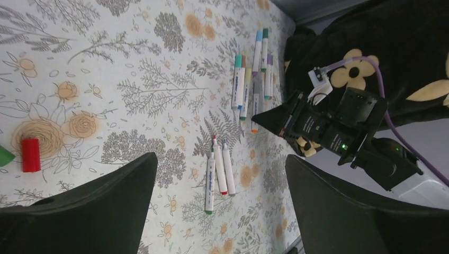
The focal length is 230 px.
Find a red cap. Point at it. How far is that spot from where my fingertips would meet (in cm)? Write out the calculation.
Where the fingertips would meet: at (222, 158), depth: about 14.9 cm
Red cap: at (30, 155), depth: about 20.5 cm
Ahead = object depth - fingertip depth = 20.5 - 14.9 = 5.6 cm
Right of the fingertips: about -17.5 cm
Down from the fingertips: about 0.5 cm
Total distance = sqrt(ahead^2 + right^2 + down^2) = sqrt(5.6^2 + (-17.5)^2 + 0.5^2) = 18.4 cm
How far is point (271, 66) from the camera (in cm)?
59.7
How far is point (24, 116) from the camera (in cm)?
21.0
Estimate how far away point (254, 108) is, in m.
0.538
